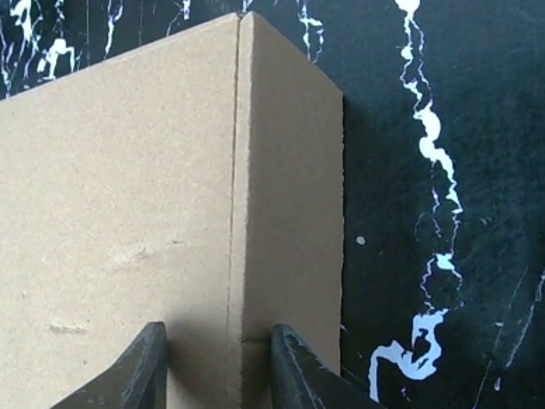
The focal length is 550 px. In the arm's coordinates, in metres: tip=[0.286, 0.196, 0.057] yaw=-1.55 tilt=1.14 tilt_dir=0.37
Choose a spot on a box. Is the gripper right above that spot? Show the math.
Box: pixel (162, 183)
Where the gripper would land: (219, 339)
Error right in the picture ≈ -0.013 m
Error up in the picture ≈ 0.044 m
Picture right, in the arm's axes = (cos(yaw), sin(yaw)) = (cos(-1.55), sin(-1.55)) = (0.021, -1.000)
Picture up, in the arm's axes = (-sin(yaw), cos(yaw)) = (1.000, 0.021)
Move = error right · picture right + error up · picture up = -0.013 · (0.021, -1.000) + 0.044 · (1.000, 0.021) = (0.044, 0.014) m
Goal = tip + move = (0.286, 0.196) + (0.044, 0.014) = (0.330, 0.210) m
Distance to move = √(0.044² + 0.014²) = 0.046 m
Lined up (within 0.02 m)? 0.046 ≥ 0.02, so no
